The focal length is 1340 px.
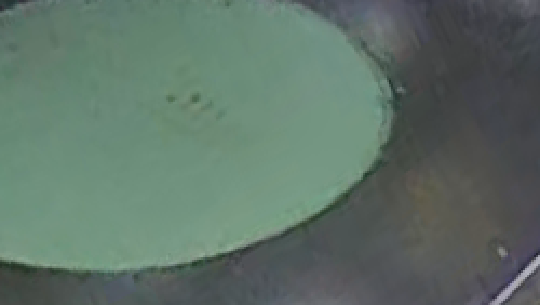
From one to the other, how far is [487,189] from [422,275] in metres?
0.124

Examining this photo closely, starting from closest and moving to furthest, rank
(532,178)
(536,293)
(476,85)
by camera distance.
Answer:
(536,293) → (476,85) → (532,178)

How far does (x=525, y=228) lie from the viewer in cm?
160.8

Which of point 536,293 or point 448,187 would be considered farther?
point 448,187

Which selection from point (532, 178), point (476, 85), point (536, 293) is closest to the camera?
point (536, 293)

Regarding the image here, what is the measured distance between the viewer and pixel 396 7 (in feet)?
4.139

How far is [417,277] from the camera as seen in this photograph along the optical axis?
145.6 centimetres

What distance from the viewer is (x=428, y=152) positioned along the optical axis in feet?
4.491

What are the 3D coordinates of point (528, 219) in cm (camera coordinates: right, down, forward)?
(31.2, 8.1, 160.5)

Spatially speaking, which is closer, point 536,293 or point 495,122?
point 536,293

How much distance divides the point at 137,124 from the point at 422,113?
28.7cm

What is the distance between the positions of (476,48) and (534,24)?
99 millimetres

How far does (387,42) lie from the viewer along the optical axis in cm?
126.7

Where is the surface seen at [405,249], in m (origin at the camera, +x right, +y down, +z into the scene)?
(0.143, 0.103, 1.418)

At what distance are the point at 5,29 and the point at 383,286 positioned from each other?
48.8 centimetres

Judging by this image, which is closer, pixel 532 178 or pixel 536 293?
pixel 536 293

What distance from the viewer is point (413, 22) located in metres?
1.280

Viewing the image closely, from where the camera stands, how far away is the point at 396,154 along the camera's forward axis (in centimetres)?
132.6

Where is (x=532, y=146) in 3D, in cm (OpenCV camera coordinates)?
(31.0, -0.7, 156.6)

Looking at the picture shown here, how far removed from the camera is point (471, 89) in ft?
4.591

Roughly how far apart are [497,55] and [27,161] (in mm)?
495

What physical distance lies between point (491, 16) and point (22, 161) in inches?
19.28

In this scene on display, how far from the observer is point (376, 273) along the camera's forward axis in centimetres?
139.0
